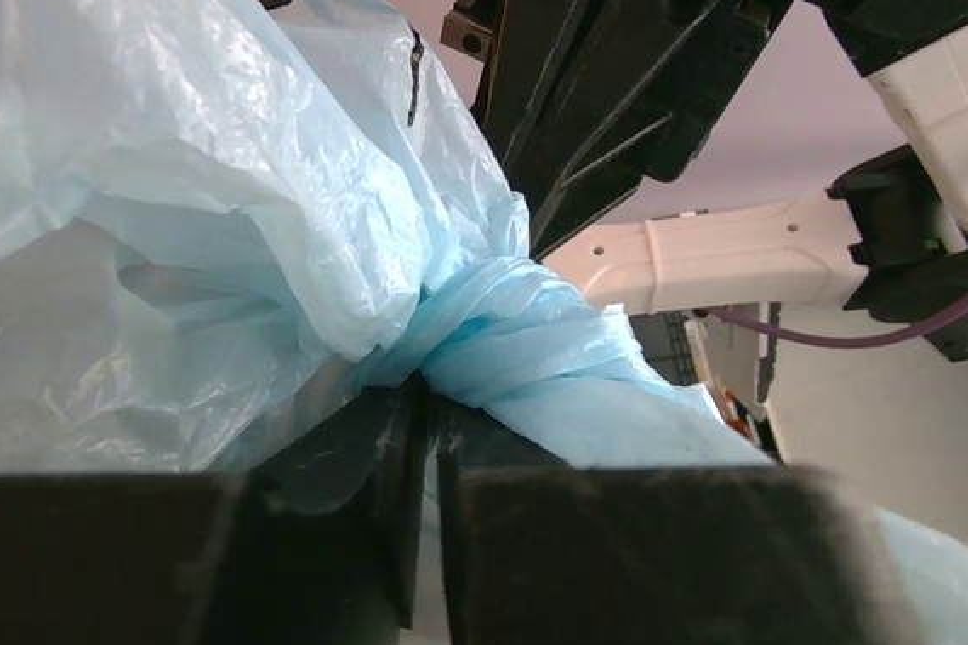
**Question:** After swapping the knot at (507, 331) with the handle strip at (659, 426), is the handle strip at (659, 426) on the left or right side of the knot at (507, 331), as seen by the camera?
**Answer:** left

**Question:** To put the handle strip at (659, 426) on the opposite side of the knot at (507, 331) in the camera's view, should it be moved right or left?
**Answer:** left

